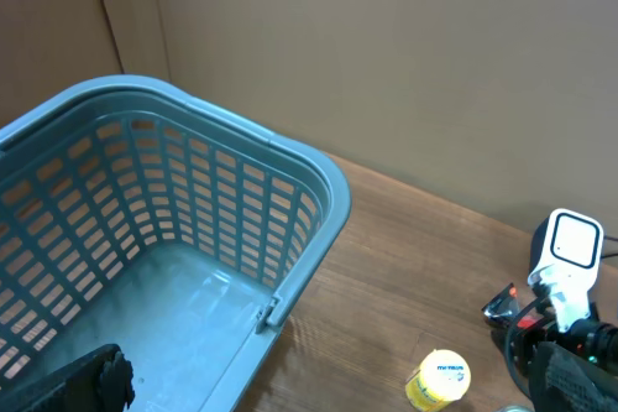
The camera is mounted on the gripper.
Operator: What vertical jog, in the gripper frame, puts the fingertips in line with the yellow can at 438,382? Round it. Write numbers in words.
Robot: down: twelve inches
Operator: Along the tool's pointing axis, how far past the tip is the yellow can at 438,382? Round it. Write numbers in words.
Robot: ten inches
